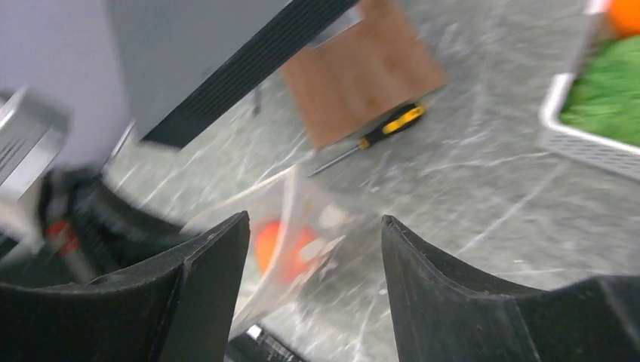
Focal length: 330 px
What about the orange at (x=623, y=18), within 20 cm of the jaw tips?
no

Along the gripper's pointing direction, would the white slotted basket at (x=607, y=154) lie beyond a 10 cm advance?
yes

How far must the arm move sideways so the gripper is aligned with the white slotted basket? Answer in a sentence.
To line the gripper up with the white slotted basket, it needs to move 31 cm right.

